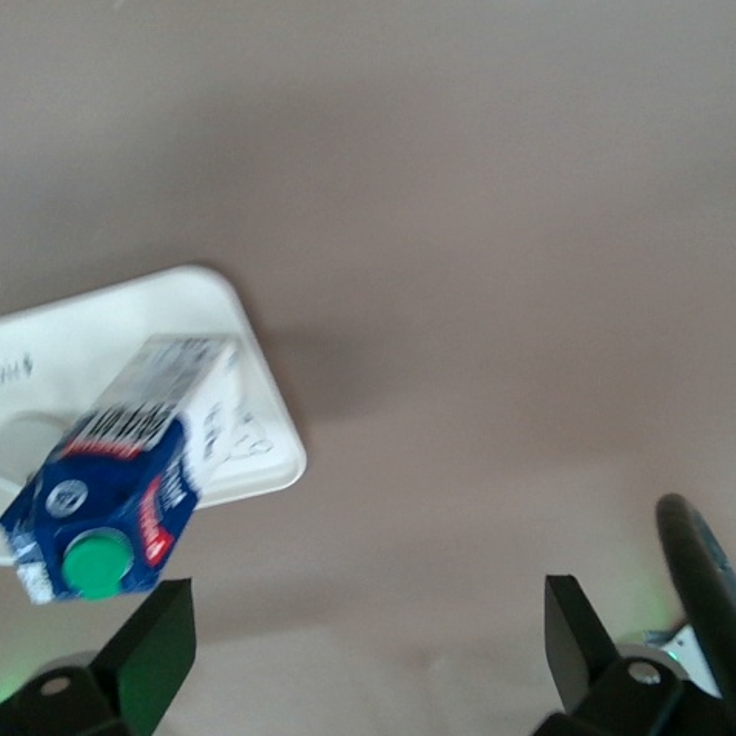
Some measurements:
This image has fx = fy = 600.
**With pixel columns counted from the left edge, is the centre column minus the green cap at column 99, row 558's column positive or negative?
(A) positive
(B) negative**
A

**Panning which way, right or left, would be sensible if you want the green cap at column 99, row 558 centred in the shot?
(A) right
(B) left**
B

